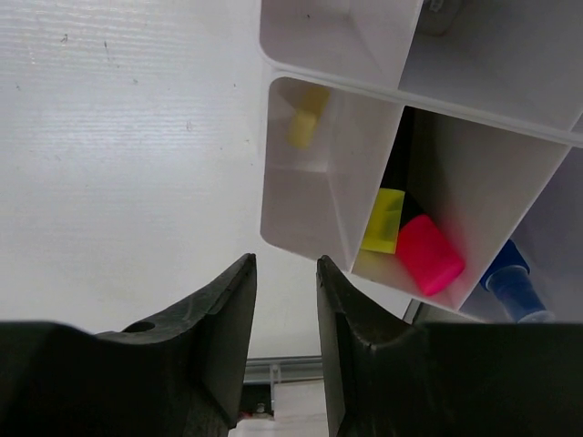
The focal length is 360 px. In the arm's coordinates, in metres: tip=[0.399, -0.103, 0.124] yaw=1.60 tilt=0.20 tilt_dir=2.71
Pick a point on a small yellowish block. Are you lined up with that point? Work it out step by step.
Small yellowish block: at (301, 128)
Spot straight below the gripper: (277, 144)
Gap right in the image: about 0.016 m
Gap up in the image: about 0.010 m
Image right, in the arm's axes = (cos(yaw), sin(yaw)) = (cos(1.60), sin(1.60)) = (-0.029, 1.000)
Image up, in the arm's axes = (-sin(yaw), cos(yaw)) = (-1.000, -0.029)
Move = gap right * image right + gap up * image up = 0.016 * (-0.029, 1.000) + 0.010 * (-1.000, -0.029) = (-0.010, 0.016) m
Goal = tip + move = (0.399, -0.103) + (-0.010, 0.016) = (0.389, -0.087) m
Length of the move = sqrt((-0.010)^2 + 0.016^2) = 0.019 m
Lined up (within 0.02 m)? 0.019 < 0.02, so yes
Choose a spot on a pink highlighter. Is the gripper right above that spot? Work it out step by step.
Pink highlighter: at (428, 255)
Spot straight below the gripper: (277, 144)
Gap right in the image: about 0.070 m
Gap up in the image: about -0.014 m
Image right, in the arm's axes = (cos(yaw), sin(yaw)) = (cos(1.60), sin(1.60)) = (-0.029, 1.000)
Image up, in the arm's axes = (-sin(yaw), cos(yaw)) = (-1.000, -0.029)
Move = gap right * image right + gap up * image up = 0.070 * (-0.029, 1.000) + (-0.014) * (-1.000, -0.029) = (0.012, 0.070) m
Goal = tip + move = (0.399, -0.103) + (0.012, 0.070) = (0.411, -0.033) m
Length of the move = sqrt(0.012^2 + 0.070^2) = 0.071 m
Lined up (within 0.02 m)? 0.071 >= 0.02, so no
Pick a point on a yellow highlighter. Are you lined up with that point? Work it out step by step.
Yellow highlighter: at (383, 221)
Spot straight below the gripper: (277, 144)
Gap right in the image: about 0.052 m
Gap up in the image: about -0.008 m
Image right, in the arm's axes = (cos(yaw), sin(yaw)) = (cos(1.60), sin(1.60)) = (-0.029, 1.000)
Image up, in the arm's axes = (-sin(yaw), cos(yaw)) = (-1.000, -0.029)
Move = gap right * image right + gap up * image up = 0.052 * (-0.029, 1.000) + (-0.008) * (-1.000, -0.029) = (0.006, 0.052) m
Goal = tip + move = (0.399, -0.103) + (0.006, 0.052) = (0.405, -0.051) m
Length of the move = sqrt(0.006^2 + 0.052^2) = 0.052 m
Lined up (within 0.02 m)? 0.052 >= 0.02, so no
